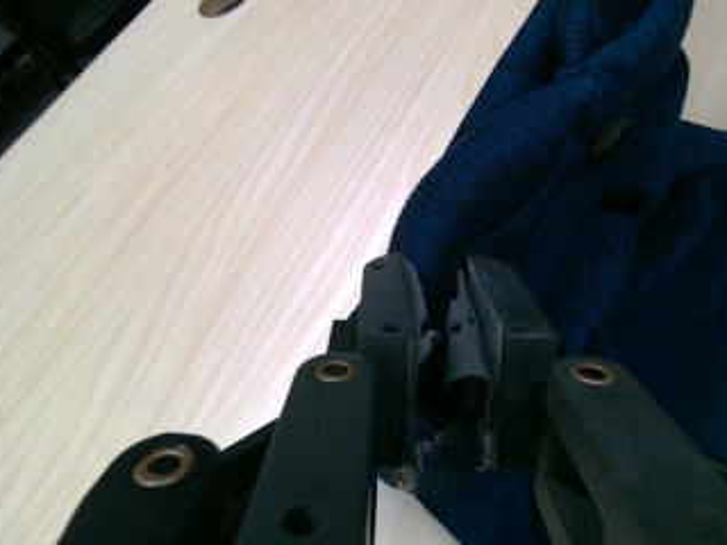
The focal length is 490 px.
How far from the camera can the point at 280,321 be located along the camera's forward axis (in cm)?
25.6

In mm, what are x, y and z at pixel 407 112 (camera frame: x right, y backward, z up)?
(27, -298, 97)

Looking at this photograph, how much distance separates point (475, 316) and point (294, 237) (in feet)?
0.654

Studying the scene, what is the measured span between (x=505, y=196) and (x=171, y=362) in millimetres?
219

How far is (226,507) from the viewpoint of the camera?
62 millimetres

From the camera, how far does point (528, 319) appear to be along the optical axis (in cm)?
7.7

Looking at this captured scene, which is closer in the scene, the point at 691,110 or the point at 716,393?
the point at 716,393

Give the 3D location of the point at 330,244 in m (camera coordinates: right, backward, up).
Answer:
(-0.017, -0.269, 0.015)

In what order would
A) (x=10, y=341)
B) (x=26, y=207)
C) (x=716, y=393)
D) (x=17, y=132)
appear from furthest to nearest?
(x=17, y=132)
(x=26, y=207)
(x=10, y=341)
(x=716, y=393)

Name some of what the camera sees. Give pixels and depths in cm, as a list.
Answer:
- small button (607,135): 9.6 cm
- blue knit (707,282): 19.6 cm

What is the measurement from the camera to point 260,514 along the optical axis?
49 millimetres

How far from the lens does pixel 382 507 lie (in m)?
0.197

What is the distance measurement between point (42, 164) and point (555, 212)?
412 millimetres

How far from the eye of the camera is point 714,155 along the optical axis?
0.685 feet

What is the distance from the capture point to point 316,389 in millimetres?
69

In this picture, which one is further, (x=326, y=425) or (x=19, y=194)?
(x=19, y=194)

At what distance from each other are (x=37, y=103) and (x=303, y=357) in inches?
76.26

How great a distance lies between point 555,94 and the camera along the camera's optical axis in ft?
0.311
